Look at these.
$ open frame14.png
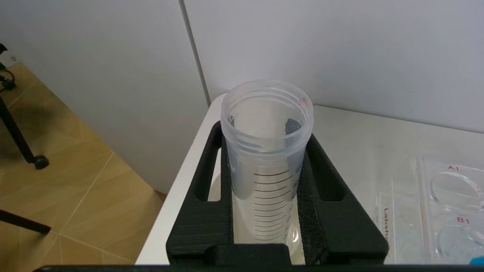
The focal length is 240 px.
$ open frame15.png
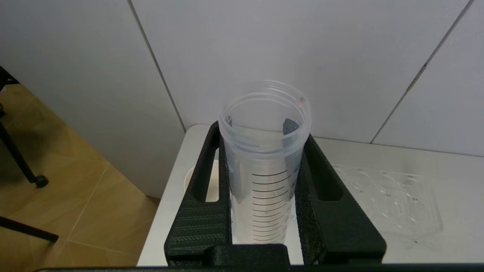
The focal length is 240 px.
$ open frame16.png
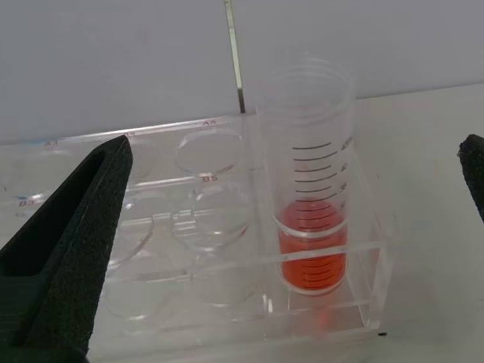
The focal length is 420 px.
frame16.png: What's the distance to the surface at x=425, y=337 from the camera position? approximately 19.5 cm
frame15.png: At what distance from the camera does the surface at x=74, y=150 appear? approximately 152.1 cm
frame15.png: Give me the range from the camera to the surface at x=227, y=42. approximately 35.8 cm
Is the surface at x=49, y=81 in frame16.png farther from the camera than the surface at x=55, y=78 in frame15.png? no
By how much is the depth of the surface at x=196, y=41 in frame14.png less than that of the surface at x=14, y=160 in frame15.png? 122.1 cm
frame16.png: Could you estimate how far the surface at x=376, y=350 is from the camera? approximately 19.4 cm
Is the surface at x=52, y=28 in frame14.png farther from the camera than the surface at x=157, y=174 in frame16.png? yes
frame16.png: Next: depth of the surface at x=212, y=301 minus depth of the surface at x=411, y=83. approximately -10.1 cm
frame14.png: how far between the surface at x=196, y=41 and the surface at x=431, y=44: approximately 23.7 cm
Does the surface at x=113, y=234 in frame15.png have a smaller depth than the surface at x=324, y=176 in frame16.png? no
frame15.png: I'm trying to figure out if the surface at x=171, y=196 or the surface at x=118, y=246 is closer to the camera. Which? the surface at x=171, y=196
